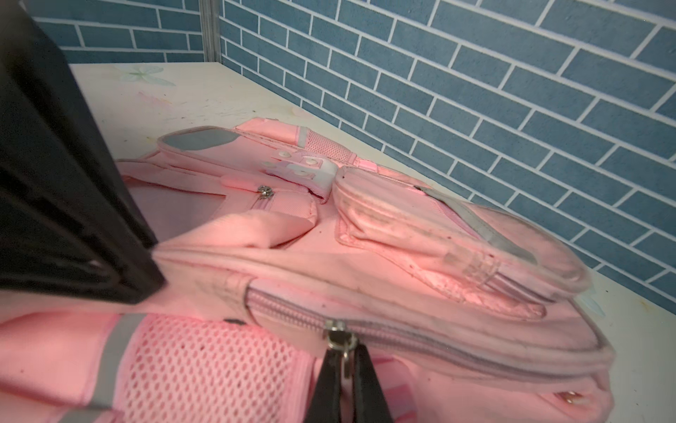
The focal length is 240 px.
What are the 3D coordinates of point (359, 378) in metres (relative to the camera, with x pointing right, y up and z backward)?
(0.005, -0.046, -0.075)

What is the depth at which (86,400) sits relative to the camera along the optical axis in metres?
0.077

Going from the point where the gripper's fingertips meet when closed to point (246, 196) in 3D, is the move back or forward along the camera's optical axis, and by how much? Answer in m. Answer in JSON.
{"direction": "forward", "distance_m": 0.076}

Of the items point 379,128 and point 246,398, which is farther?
point 379,128

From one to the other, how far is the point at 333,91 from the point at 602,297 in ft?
2.023

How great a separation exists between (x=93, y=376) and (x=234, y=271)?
55 mm

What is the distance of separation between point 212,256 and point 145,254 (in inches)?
0.89

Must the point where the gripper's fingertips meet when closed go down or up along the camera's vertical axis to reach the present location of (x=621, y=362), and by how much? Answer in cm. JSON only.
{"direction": "down", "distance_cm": 11.0}

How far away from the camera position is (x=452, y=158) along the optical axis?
0.490 metres

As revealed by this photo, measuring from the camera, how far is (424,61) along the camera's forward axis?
17.43 inches

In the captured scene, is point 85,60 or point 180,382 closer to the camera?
point 180,382

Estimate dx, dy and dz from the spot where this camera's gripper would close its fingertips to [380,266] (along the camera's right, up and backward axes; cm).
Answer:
(1.9, 2.9, -2.5)

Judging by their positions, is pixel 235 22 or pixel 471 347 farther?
pixel 235 22

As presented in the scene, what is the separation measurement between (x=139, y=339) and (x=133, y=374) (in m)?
0.011

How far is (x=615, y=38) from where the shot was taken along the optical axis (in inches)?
12.58

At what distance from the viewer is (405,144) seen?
529 millimetres

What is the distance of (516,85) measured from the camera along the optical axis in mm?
390

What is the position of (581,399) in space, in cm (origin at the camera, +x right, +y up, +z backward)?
(12.0, -8.4, -11.9)

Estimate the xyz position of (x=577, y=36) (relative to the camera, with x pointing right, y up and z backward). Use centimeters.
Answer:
(32.9, 24.5, -33.5)

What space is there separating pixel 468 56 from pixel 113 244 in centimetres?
51.4

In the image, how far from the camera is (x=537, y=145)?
1.347 feet

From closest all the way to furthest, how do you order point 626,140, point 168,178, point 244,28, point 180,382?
point 180,382 → point 168,178 → point 626,140 → point 244,28

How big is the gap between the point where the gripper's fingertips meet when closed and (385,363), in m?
0.018

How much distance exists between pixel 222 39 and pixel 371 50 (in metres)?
0.459

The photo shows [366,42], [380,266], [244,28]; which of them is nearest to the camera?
[380,266]

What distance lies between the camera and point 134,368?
0.081 metres

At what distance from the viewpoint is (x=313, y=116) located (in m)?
0.565
